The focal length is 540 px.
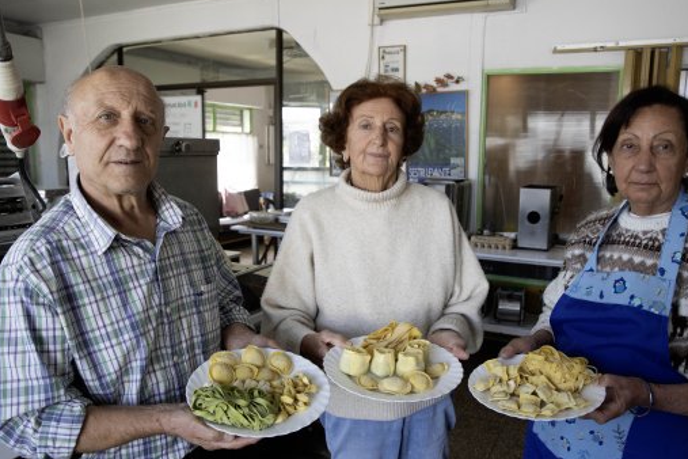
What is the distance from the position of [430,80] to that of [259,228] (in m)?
1.90

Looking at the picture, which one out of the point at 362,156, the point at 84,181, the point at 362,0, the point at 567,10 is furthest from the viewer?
the point at 362,0

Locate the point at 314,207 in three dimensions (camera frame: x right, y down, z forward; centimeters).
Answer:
(-9, -7, 157)

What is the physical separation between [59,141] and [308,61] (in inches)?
139

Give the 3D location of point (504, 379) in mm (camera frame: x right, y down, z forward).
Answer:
(395, 369, 1295)

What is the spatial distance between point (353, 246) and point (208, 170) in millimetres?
1448

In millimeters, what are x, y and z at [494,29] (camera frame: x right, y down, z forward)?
(1169, -1549, 4147)

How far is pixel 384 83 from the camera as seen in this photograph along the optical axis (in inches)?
61.4

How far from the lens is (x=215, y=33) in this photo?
550cm

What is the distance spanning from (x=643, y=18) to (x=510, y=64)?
0.93 m

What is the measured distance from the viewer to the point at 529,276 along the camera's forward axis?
166 inches

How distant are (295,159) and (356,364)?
448 cm

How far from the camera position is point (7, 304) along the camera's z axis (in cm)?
101

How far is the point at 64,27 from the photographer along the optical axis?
651 cm

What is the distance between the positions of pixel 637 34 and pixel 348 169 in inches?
123

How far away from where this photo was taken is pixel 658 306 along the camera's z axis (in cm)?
121

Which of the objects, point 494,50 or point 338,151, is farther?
point 494,50

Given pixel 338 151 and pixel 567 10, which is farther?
pixel 567 10

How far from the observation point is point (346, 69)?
15.6 feet

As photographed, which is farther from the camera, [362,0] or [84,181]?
[362,0]

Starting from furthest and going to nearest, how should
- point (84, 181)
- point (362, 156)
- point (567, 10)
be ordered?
point (567, 10)
point (362, 156)
point (84, 181)

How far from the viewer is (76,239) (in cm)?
113

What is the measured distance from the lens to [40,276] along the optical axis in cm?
104
